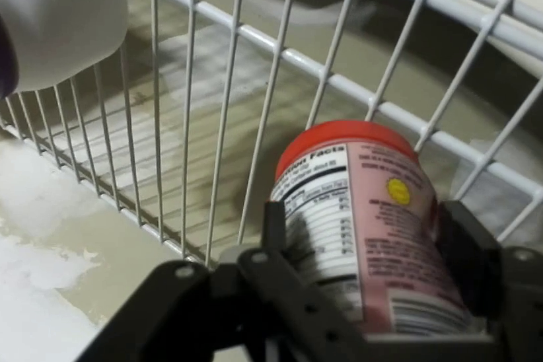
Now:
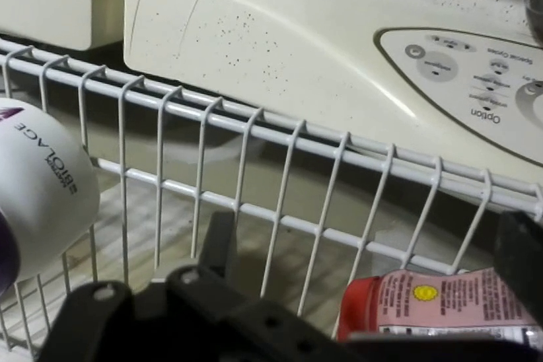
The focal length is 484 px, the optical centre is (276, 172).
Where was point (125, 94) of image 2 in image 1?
out of view
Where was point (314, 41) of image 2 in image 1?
out of view
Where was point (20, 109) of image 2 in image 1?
out of view
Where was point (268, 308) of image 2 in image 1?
on the gripper
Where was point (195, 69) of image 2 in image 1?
out of view
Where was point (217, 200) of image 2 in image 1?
[255, 38]
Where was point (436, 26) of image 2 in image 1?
out of view
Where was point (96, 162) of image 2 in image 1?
out of view
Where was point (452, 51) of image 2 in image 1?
out of view
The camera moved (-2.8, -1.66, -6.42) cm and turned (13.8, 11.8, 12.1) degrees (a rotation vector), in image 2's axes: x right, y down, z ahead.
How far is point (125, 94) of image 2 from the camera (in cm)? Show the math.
Same point in image 1: out of view, so can't triangulate
Depth ≈ 27.3 cm
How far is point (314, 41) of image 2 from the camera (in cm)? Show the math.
Same point in image 1: out of view, so can't triangulate
Depth ≈ 45.5 cm
